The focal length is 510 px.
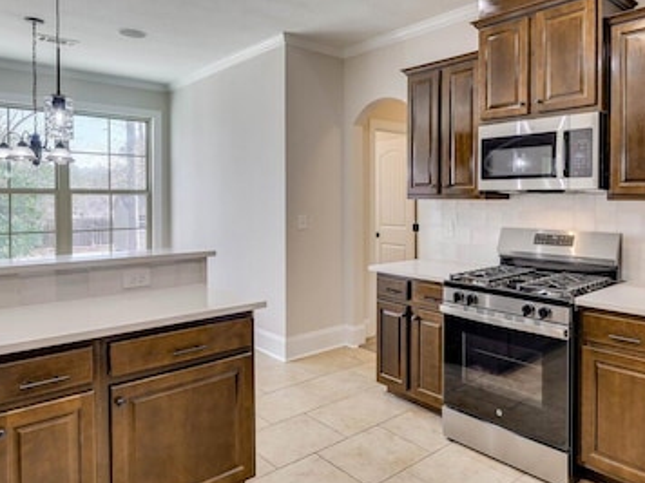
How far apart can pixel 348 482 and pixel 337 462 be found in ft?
0.67

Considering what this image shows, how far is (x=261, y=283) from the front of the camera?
15.9ft

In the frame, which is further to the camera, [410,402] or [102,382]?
[410,402]

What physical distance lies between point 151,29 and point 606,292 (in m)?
4.04

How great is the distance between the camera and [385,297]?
3461 millimetres

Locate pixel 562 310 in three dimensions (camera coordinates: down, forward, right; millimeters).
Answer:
(326, 2289, 1143)

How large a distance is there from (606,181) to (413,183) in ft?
4.81

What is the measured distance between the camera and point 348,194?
4.76m

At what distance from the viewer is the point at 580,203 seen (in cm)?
288

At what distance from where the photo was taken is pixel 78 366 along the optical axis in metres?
2.05

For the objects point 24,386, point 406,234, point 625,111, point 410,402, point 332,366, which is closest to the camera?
point 24,386

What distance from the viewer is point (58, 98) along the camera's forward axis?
300 cm

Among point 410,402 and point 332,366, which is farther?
point 332,366

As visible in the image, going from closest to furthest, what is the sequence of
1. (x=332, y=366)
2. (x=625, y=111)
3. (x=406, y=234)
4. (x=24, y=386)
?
(x=24, y=386) → (x=625, y=111) → (x=332, y=366) → (x=406, y=234)

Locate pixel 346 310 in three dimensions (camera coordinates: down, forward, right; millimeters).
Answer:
(639, 4898, 267)

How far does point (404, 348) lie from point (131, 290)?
1.68m

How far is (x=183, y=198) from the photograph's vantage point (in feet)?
20.6

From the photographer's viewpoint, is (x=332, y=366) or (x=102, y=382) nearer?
(x=102, y=382)

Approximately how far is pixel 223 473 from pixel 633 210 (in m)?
2.47

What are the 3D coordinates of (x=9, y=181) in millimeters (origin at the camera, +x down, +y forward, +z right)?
(-648, 5866, -3152)

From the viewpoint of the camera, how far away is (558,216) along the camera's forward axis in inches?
118

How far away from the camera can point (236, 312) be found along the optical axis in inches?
93.0

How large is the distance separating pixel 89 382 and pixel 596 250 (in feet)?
8.35
